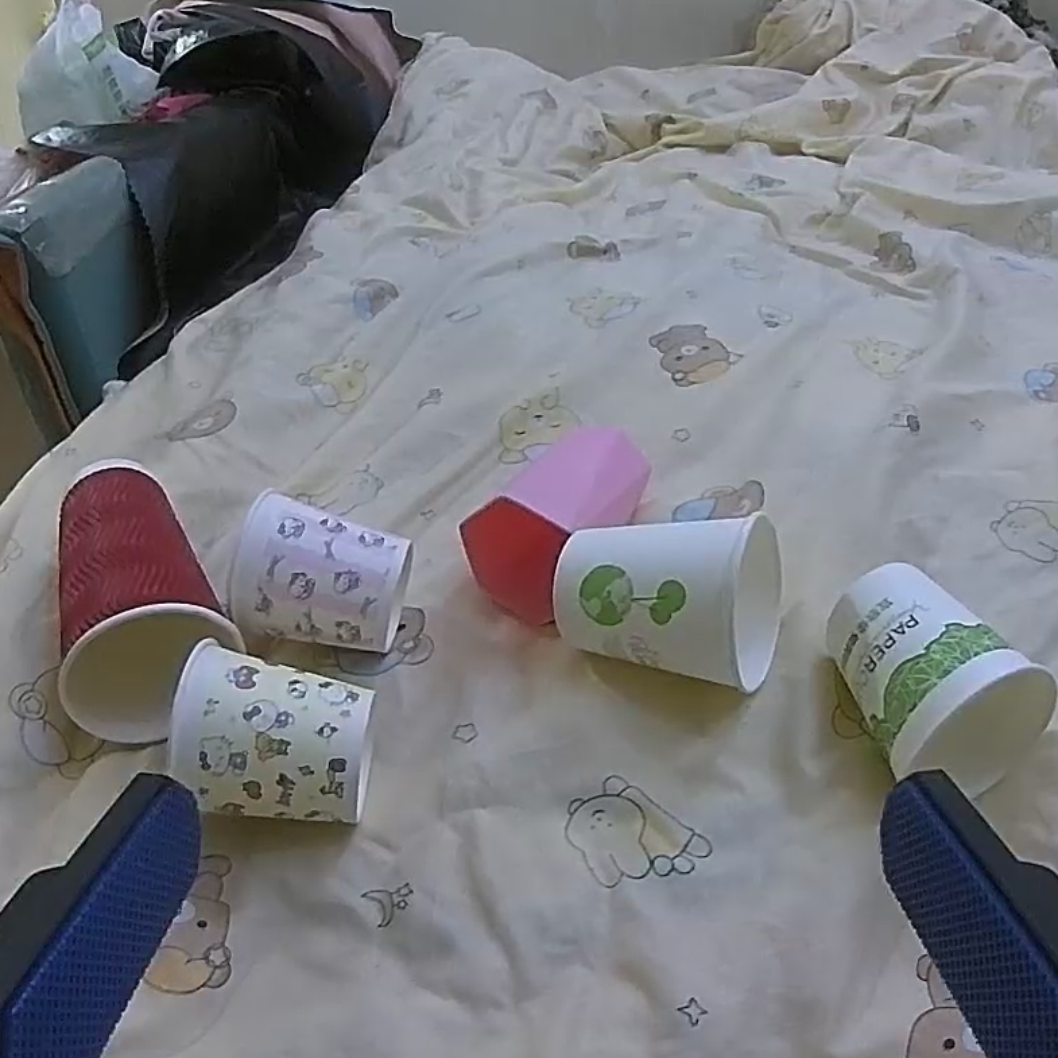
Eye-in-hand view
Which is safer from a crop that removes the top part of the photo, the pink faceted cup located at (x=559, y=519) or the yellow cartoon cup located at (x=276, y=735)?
the yellow cartoon cup
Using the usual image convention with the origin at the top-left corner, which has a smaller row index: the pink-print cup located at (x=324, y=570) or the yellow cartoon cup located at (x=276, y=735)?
the pink-print cup
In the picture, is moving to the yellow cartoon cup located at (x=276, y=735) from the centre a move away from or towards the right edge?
away from
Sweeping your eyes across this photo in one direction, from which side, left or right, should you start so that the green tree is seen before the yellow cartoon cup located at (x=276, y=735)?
right
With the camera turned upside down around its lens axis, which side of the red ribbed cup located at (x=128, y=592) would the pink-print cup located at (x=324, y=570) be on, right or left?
left
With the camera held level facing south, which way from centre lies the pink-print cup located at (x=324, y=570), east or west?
east
